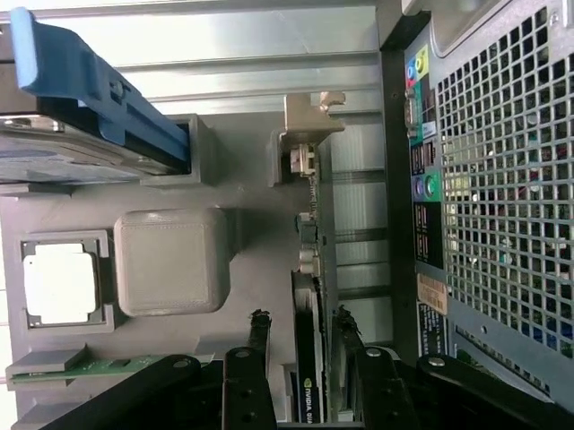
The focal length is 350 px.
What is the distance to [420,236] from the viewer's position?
0.700 ft

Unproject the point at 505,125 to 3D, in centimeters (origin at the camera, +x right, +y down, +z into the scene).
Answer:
(8.3, -3.5, 13.2)

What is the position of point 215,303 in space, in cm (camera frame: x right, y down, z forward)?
(-1.9, 2.3, 9.6)

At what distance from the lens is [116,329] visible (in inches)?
9.12

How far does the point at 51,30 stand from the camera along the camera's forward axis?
0.247ft

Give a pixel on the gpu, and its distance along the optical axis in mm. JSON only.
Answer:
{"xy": [307, 359], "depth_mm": 161}

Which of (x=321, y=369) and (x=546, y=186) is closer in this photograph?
(x=546, y=186)

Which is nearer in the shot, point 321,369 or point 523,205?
point 523,205

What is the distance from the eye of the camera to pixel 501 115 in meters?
0.13

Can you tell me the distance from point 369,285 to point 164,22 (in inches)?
8.83

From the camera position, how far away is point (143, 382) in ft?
0.29

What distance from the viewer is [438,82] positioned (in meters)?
0.18

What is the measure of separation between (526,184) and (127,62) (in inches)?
9.36

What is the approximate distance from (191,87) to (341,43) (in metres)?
0.10

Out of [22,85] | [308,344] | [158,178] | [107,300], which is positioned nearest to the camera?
[22,85]

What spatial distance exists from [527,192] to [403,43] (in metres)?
0.13

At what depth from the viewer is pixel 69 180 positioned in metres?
0.20

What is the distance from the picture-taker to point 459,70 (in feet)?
0.53
